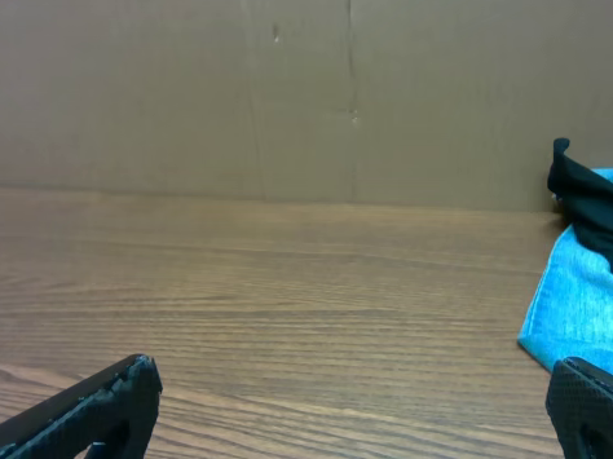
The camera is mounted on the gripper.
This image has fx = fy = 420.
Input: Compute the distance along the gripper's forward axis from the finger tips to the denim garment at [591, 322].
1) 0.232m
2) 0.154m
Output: 1)
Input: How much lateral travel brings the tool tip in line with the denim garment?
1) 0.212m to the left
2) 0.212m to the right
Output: 2)
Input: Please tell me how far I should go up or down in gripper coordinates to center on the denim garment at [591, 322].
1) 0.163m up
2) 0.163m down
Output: 2)
